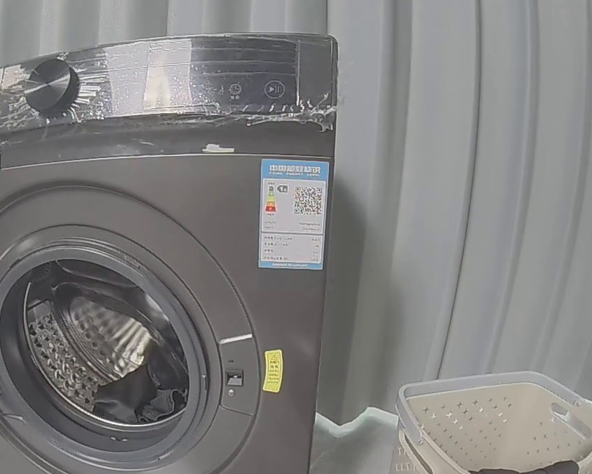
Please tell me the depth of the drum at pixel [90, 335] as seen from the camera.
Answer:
It's about 690 mm away.
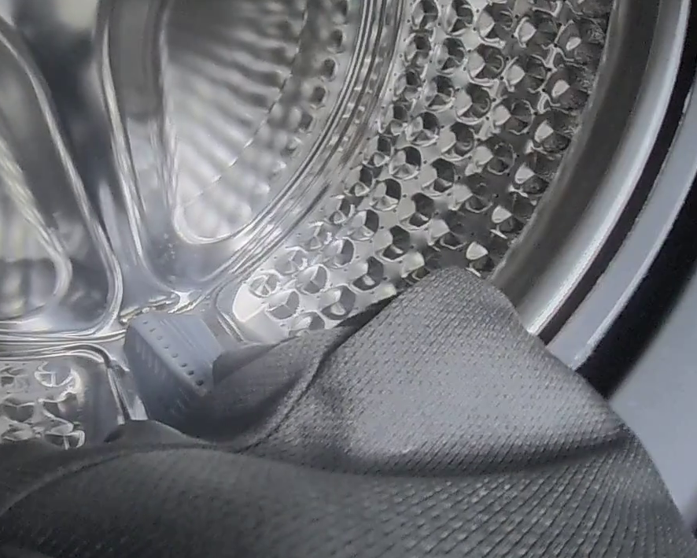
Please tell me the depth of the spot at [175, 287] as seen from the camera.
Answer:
It's about 298 mm away.
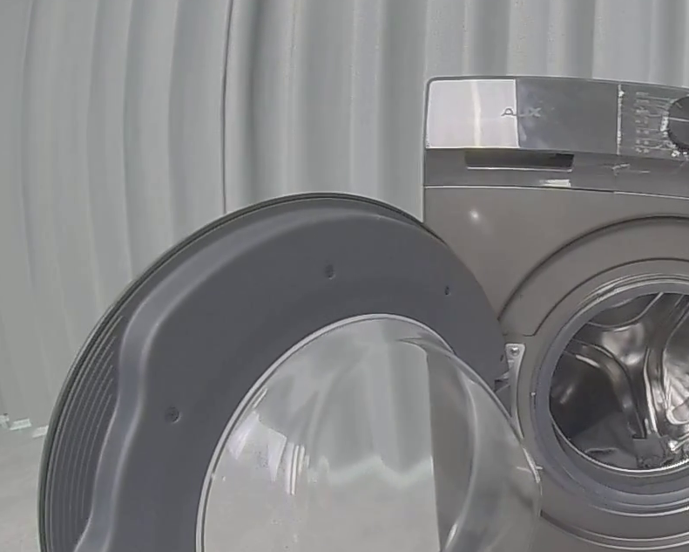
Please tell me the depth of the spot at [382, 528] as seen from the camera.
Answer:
It's about 365 mm away.
